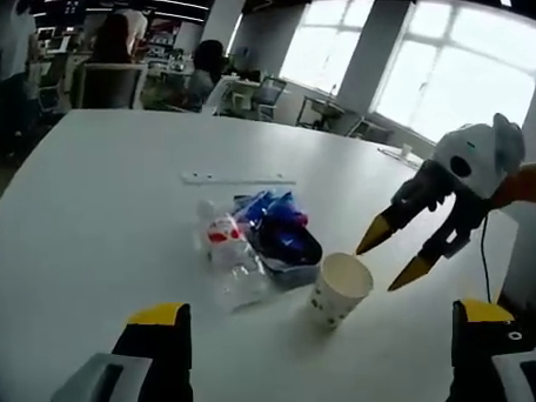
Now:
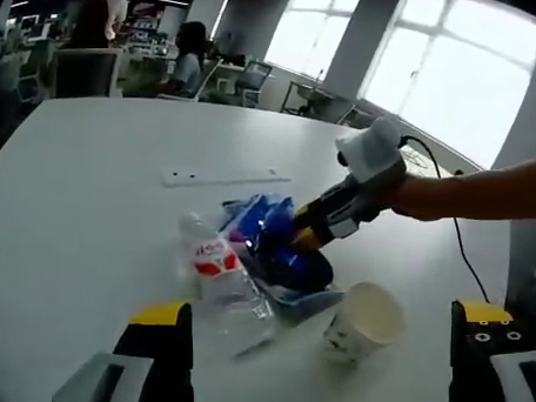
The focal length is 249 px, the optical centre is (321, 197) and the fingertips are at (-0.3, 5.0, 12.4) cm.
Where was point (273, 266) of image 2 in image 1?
[270, 243]
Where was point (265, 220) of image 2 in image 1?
[267, 209]
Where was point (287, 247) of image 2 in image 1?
[284, 230]
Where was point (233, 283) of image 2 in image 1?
[237, 253]
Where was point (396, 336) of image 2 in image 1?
[364, 294]
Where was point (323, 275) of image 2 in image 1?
[313, 252]
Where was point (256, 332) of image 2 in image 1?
[253, 291]
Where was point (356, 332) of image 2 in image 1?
[330, 289]
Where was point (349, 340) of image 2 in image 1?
[324, 298]
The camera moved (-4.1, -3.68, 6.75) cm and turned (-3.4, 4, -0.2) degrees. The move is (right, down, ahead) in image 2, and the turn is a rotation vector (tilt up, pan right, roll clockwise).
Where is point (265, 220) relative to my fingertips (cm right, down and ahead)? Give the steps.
In image 1: (267, 209)
Lens distortion: small
Corrected for the turn = (267, 209) rotated by (3.4, -4, 0.2) degrees = (249, 194)
Disparity in y = 194 - 220 = -26 px
Pixels from centre = 194 - 197 = -3 px
Depth = (focal length · move down - pixels from centre · move ahead) / disparity = (249 · (-3.68) - (-3) · 6.75) / (-26) = (-916.32 - (-20.25)) / (-26) = -896.07 / (-26) = 34.5 cm
Right of the camera ≈ -8.0 cm
Down from the camera ≈ 3.3 cm
Offset = (right, down, depth) - fingertips = (-8.0, 3.3, 34.5) - (-0.3, 5.0, 12.4) = (-7.7, -1.7, 22.1) cm
Would the fingertips close on that exact spot? no
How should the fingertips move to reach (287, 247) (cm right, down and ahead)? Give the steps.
In image 1: (284, 230)
Lens distortion: small
Corrected for the turn = (284, 230) rotated by (3.4, -4, 0.2) degrees = (266, 215)
Disparity in y = 215 - 247 = -32 px
Pixels from centre = 215 - 197 = 18 px
Depth = (focal length · move down - pixels from centre · move ahead) / disparity = (249 · (-3.68) - 18 · 6.75) / (-32) = (-916.32 - 121.5) / (-32) = -1037.82 / (-32) = 32.4 cm
Right of the camera ≈ -4.5 cm
Down from the camera ≈ 6.7 cm
Offset = (right, down, depth) - fingertips = (-4.5, 6.7, 32.4) - (-0.3, 5.0, 12.4) = (-4.2, 1.7, 20.0) cm
Would the fingertips close on that exact spot? no
